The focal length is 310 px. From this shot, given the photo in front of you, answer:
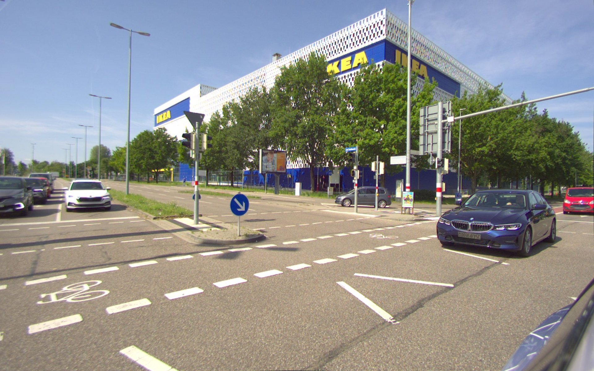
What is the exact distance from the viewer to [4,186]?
46.3ft

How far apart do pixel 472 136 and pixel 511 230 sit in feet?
110

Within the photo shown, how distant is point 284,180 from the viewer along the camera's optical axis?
68.3 m

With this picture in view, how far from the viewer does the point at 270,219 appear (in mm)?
12935

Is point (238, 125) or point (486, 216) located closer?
point (486, 216)

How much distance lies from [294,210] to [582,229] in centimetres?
1209

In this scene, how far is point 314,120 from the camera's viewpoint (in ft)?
122

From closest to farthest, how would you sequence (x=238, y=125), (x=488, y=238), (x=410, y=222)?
(x=488, y=238)
(x=410, y=222)
(x=238, y=125)

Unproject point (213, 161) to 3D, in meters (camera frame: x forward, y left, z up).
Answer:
(57.86, 14.88, 3.75)

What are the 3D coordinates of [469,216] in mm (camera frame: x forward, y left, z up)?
(6939, -3990, -747)

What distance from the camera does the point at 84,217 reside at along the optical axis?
12534 mm

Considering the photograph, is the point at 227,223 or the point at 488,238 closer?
the point at 488,238

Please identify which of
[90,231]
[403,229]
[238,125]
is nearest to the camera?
[90,231]

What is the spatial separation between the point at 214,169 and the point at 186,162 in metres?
7.02

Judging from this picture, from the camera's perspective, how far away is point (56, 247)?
23.1 feet

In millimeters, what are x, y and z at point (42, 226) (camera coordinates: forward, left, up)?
(10174, 8299, -1405)

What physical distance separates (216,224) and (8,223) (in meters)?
7.04

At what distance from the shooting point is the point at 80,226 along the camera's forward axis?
10.2 metres

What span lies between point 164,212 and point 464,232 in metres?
10.9

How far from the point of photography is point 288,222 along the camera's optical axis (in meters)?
12.0

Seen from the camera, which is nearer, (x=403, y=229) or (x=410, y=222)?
(x=403, y=229)

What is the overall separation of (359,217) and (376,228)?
3282 millimetres

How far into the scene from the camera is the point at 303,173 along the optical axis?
63559mm
